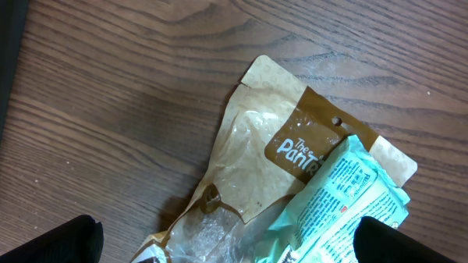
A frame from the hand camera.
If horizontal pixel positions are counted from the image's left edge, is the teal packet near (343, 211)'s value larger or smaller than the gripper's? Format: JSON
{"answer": "larger"}

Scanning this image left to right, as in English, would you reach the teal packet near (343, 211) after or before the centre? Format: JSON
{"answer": "after"}

